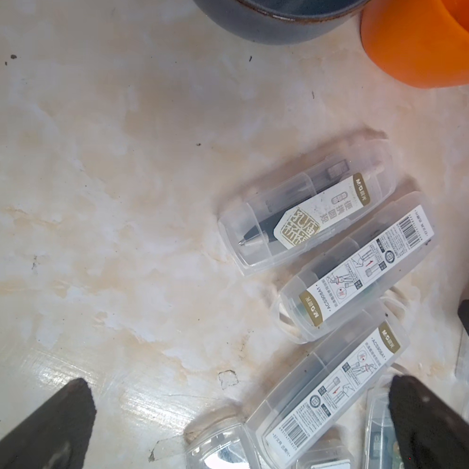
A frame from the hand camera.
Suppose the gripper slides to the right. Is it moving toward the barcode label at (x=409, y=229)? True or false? True
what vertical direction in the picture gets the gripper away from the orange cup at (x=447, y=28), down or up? Down
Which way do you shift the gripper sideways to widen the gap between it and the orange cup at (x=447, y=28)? Left
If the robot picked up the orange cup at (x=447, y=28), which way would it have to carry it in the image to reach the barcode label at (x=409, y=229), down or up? Down
